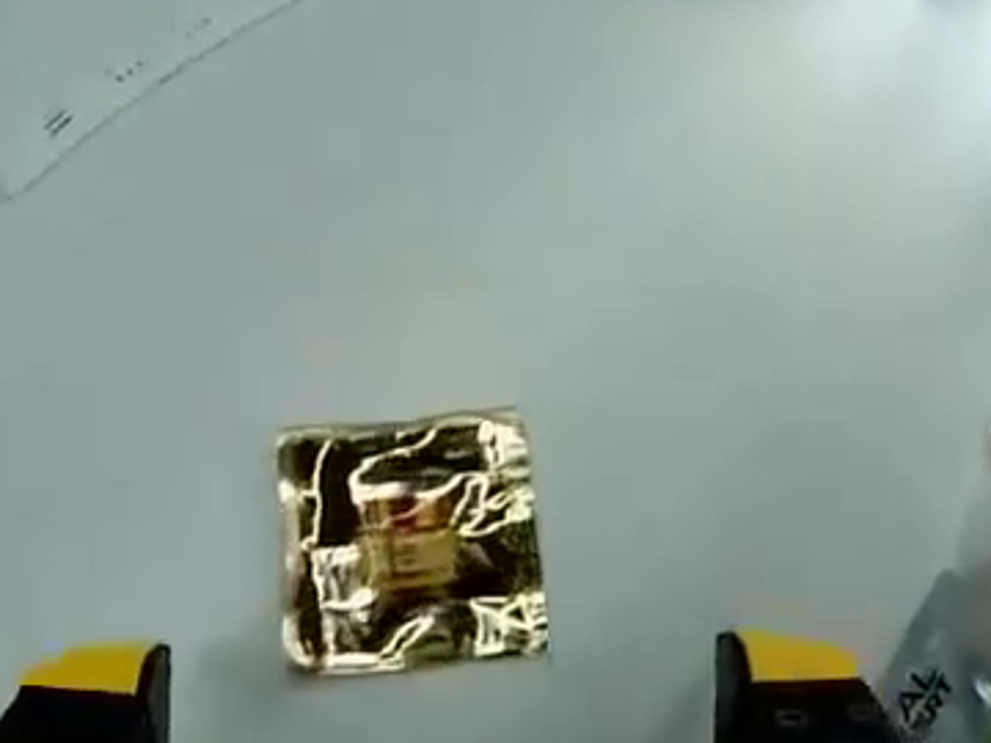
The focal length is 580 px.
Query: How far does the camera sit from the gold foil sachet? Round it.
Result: ~14 cm.
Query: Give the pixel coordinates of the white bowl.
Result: No white bowl visible.
